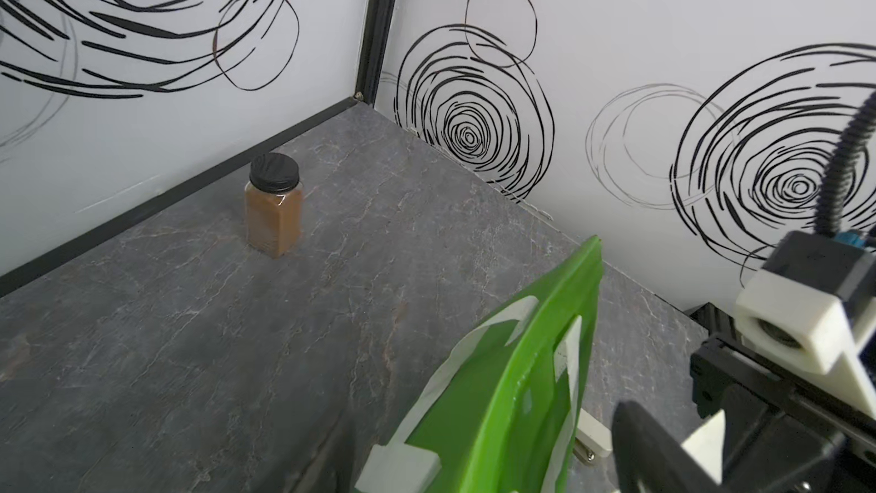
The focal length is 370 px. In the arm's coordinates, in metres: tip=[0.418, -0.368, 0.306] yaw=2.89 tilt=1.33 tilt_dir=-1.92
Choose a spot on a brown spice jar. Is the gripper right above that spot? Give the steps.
Brown spice jar: pixel (273, 188)
Spot straight below the gripper: below the picture
Gap right in the picture ≈ -0.145 m
Gap up in the picture ≈ 0.244 m
Picture right, in the arm's axes = (cos(yaw), sin(yaw)) = (cos(2.89), sin(2.89)) = (-0.969, 0.249)
Picture up, in the arm's axes = (-sin(yaw), cos(yaw)) = (-0.249, -0.969)
Move = gap right * picture right + gap up * picture up = -0.145 * (-0.969, 0.249) + 0.244 * (-0.249, -0.969) = (0.080, -0.273) m
New position = tip + move = (0.418, -0.368) + (0.080, -0.273) = (0.498, -0.641) m
Length of the move = sqrt(0.080^2 + (-0.273)^2) = 0.284 m
Lined up (within 0.02 m)? 0.284 >= 0.02, so no
